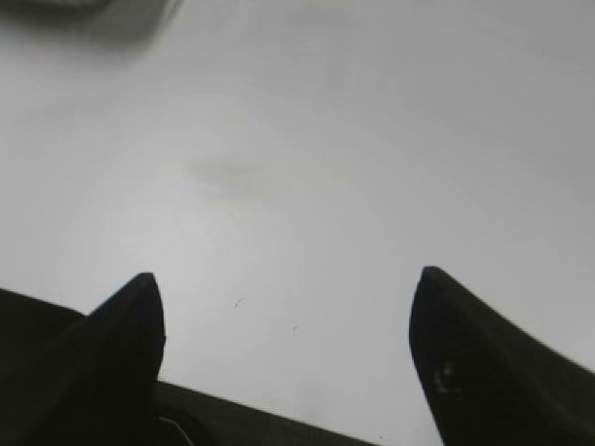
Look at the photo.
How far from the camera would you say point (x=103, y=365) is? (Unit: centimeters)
roughly 8.4 centimeters
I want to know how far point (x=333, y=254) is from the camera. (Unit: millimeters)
roughly 313 millimeters
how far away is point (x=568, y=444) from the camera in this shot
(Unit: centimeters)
roughly 6.3 centimeters
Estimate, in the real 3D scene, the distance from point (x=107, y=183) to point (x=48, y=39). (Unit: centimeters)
roughly 13.5 centimeters
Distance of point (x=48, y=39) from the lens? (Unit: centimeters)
roughly 36.4 centimeters
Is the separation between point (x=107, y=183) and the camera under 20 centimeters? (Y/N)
N
